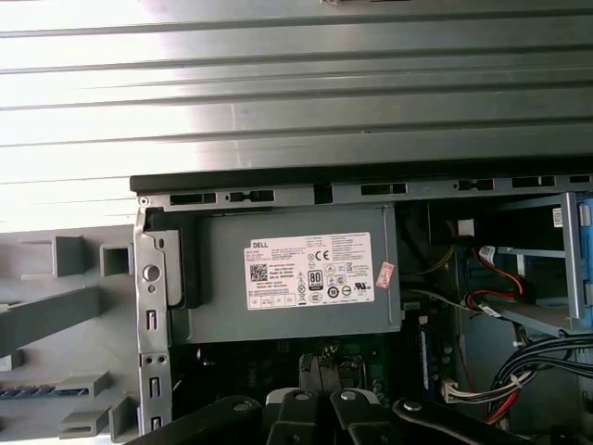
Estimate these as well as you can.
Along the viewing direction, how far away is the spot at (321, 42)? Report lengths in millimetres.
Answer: About 387 millimetres
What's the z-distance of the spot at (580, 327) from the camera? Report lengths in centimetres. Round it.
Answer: About 22 centimetres
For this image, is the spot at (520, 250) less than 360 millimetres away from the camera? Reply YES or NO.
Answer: YES
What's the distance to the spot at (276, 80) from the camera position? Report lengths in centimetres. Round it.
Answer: About 39 centimetres
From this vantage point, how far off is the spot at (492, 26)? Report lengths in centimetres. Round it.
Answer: About 39 centimetres
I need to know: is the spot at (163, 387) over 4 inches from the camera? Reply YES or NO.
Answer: YES
